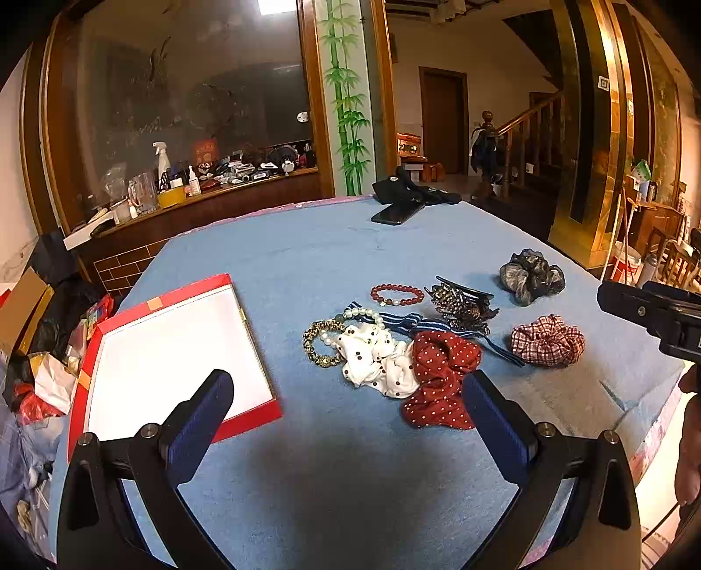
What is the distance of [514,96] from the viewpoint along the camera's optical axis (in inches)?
129.78

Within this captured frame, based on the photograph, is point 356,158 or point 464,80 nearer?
point 356,158

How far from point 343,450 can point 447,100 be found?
519.8 cm

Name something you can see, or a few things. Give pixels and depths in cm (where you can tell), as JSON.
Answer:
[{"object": "gold-and-black beaded bracelet", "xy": [318, 344]}, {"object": "red bead bracelet", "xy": [397, 294]}, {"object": "navy-and-white striped ribbon bow", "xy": [408, 322], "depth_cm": 29.3}, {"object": "white pearl bracelet", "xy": [362, 318]}, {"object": "blue cloth-covered counter", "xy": [307, 482], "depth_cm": 17.1}]

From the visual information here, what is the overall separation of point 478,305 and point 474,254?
19.5 centimetres

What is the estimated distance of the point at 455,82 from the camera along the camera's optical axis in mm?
3405

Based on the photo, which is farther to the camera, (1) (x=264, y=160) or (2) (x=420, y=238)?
(1) (x=264, y=160)

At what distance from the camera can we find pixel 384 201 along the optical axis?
0.73 m

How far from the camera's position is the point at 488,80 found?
3.26m

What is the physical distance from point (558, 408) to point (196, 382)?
0.38 metres

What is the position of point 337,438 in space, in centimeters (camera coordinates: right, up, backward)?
(-1.0, -12.3, -20.4)

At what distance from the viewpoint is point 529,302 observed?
0.31 metres

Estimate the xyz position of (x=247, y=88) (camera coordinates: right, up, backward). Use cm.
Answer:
(-37.9, 77.0, -74.3)

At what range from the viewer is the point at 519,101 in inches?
130.72

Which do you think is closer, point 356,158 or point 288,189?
point 288,189

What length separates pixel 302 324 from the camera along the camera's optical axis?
0.33 metres

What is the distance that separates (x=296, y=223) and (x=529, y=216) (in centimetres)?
249.7

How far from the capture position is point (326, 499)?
0.16 meters
